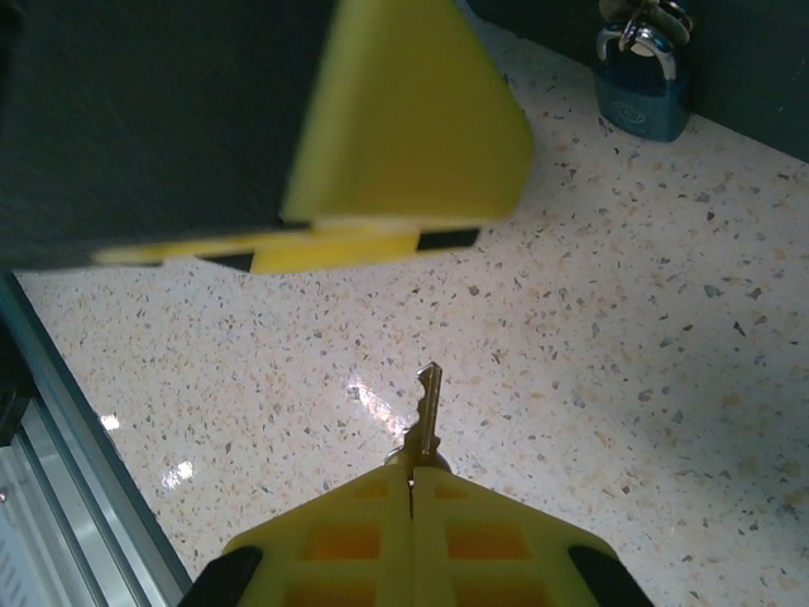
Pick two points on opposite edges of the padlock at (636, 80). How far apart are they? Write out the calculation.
Real size ≈ 2.4 cm
Edge pixels: (594, 79), (689, 83)
Apparent size = √((689 − 594)² + (83 − 79)²) = 95 px
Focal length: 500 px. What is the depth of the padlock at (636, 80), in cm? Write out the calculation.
Depth = focal length × real size ÷ apparent size = 500 × 2.4 ÷ 95 = 12.6 cm
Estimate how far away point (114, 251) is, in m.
0.056
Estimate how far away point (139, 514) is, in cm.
25.5
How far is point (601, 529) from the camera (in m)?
0.144
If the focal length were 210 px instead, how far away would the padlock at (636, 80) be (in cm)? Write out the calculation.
Depth = focal length × real size ÷ apparent size = 210 × 2.4 ÷ 95 = 5.3 cm
